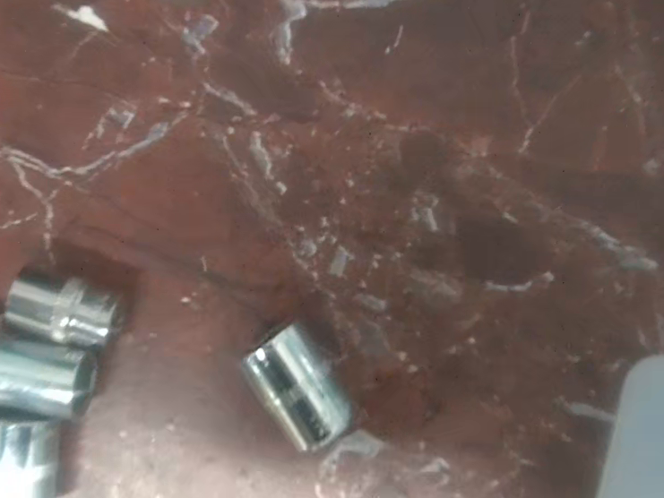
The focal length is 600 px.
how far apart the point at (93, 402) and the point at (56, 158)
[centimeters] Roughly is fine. 6 cm
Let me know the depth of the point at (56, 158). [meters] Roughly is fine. 0.15 m
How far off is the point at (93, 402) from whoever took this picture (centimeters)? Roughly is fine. 15 cm
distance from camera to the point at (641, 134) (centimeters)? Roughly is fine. 15 cm
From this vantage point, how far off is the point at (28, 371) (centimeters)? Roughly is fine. 13 cm
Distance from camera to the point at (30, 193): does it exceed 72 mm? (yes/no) Yes
